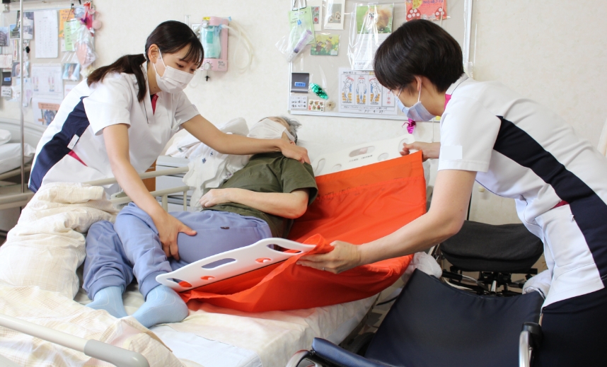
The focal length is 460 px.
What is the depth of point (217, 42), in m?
2.93
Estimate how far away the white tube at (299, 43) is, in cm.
276.2
